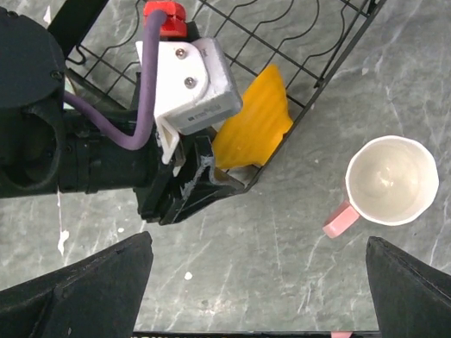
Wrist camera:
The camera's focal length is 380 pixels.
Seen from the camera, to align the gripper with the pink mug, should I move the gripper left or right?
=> right
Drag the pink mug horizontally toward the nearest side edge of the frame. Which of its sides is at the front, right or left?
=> right
